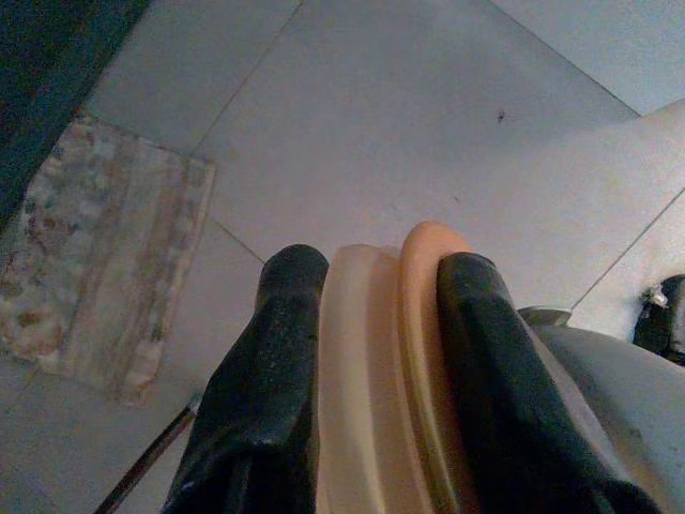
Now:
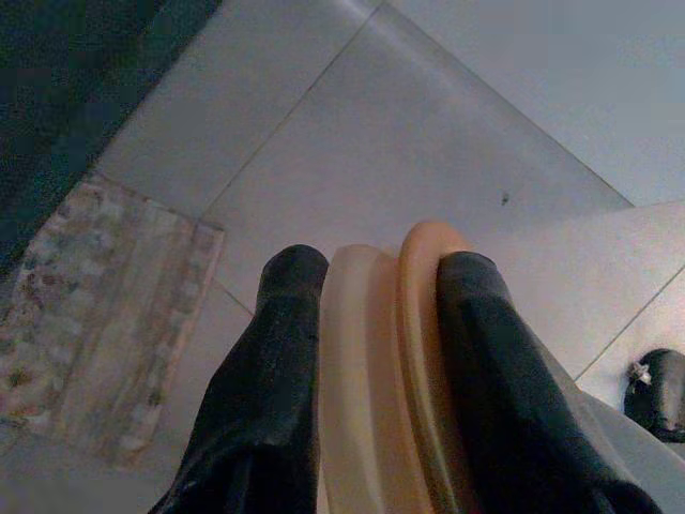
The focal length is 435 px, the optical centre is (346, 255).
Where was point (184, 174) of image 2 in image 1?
[173, 109]
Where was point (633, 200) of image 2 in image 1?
[636, 108]
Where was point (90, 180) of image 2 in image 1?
[81, 121]
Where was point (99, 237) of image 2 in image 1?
[93, 177]
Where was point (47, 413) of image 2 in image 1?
[56, 352]
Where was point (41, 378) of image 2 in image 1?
[48, 319]
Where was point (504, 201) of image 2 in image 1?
[500, 119]
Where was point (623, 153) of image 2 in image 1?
[624, 49]
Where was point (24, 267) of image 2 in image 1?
[24, 211]
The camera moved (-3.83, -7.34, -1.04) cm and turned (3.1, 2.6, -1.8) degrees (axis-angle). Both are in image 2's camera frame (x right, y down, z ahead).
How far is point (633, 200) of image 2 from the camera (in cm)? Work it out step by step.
In image 1: (636, 108)
Lens distortion: small
With the camera's turn undone = (636, 108) rotated by (-3.1, -2.6, 1.8) degrees = (608, 146)
Parallax in y = 146 - 200 = -54 px
Pixels from centre = 146 - 255 = -109 px
Depth = (focal length · move down - pixels from centre · move ahead) / parallax = (435 · (-7.34) - (-109) · (-1.04)) / (-54) = (-3192.9 - 113.36) / (-54) = -3306.26 / (-54) = 61.2 cm
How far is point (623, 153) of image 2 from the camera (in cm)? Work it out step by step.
In image 1: (624, 49)
Lens distortion: small
With the camera's turn undone = (624, 49) rotated by (-3.1, -2.6, 1.8) degrees = (597, 90)
Parallax in y = 90 - 153 = -63 px
Pixels from centre = 90 - 255 = -165 px
Depth = (focal length · move down - pixels from centre · move ahead) / parallax = (435 · (-7.34) - (-165) · (-1.04)) / (-63) = (-3192.9 - 171.6) / (-63) = -3364.5 / (-63) = 53.4 cm
